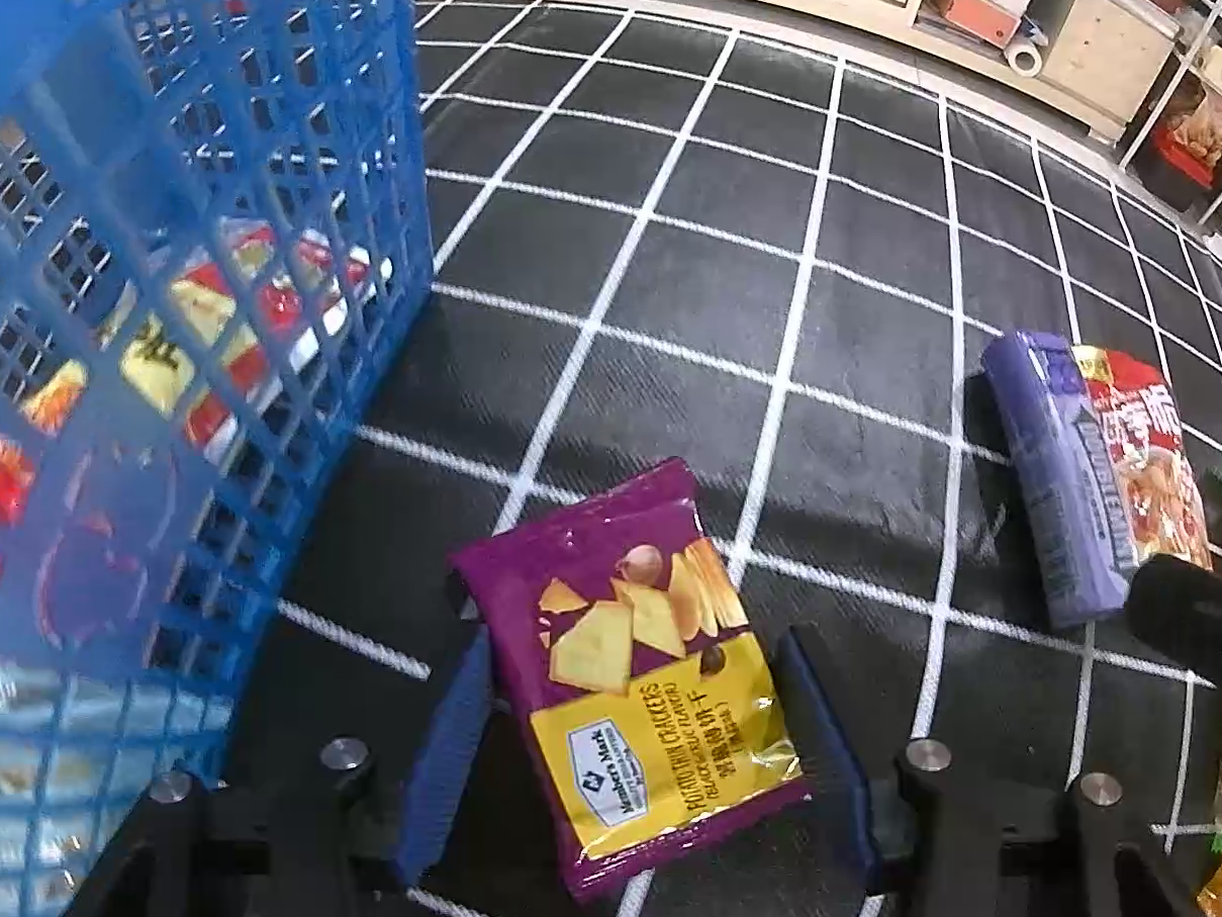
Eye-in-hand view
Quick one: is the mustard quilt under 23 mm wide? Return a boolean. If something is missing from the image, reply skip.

skip

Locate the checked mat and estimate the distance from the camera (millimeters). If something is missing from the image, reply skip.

x=876, y=218, 180 mm

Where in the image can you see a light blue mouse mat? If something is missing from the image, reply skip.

skip

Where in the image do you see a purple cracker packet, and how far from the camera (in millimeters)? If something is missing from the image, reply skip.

x=634, y=683, 103 mm

